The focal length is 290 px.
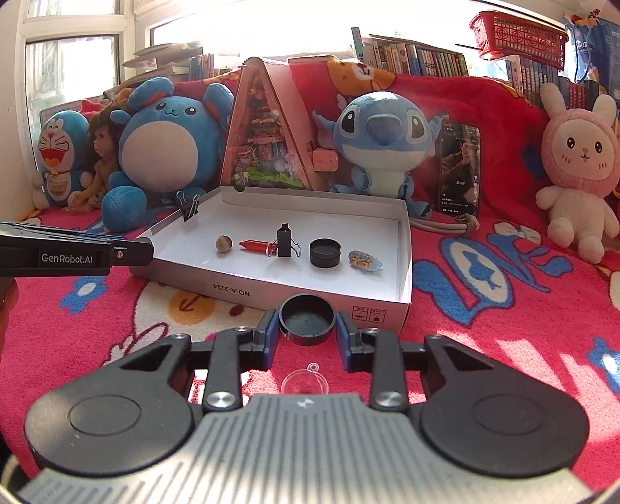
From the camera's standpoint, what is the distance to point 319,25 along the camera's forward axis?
58.5cm

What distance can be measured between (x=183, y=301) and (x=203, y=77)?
47.4cm

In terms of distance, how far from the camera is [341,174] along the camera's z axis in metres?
0.45

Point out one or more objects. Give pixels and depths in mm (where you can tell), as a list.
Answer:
- open black cup (307, 318): 153 mm
- white box (403, 271)
- clear dome (305, 383)

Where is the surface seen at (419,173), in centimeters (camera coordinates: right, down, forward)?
(19.0, -12.5, 45.4)

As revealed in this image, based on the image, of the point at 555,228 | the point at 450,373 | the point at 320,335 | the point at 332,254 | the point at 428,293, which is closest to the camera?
the point at 450,373

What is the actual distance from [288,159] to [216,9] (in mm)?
648

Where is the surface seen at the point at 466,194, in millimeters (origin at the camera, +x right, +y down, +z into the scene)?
(271, -91, 433)

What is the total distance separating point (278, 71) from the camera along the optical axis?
0.39 m

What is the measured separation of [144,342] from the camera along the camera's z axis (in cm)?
21.6

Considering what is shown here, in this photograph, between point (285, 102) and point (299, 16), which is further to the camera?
point (299, 16)

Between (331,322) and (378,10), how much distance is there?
0.75 meters

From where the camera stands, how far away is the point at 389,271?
30.3 centimetres

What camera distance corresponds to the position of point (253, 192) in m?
0.46

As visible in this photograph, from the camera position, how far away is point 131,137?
1.328 ft

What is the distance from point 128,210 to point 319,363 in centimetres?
36.3

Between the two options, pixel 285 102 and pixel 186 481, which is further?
pixel 285 102

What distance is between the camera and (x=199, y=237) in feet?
1.22
